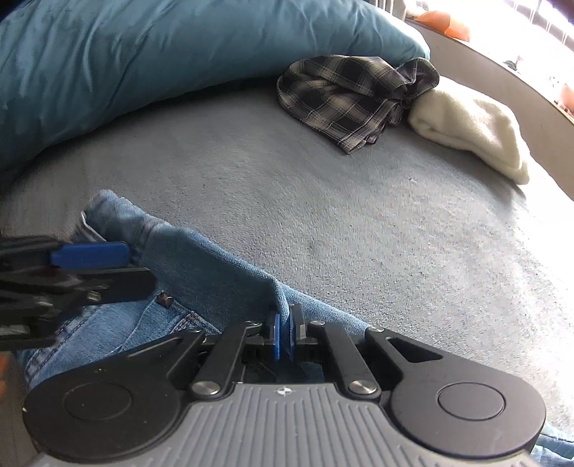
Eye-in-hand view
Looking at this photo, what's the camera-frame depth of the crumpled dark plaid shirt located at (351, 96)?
33.0 centimetres

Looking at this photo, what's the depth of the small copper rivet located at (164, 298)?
15.2 centimetres

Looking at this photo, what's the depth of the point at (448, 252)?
22.4 centimetres

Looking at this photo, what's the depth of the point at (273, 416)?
4.8 centimetres

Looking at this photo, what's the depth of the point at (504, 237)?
24.2 centimetres

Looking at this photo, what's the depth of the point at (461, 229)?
24.3 centimetres

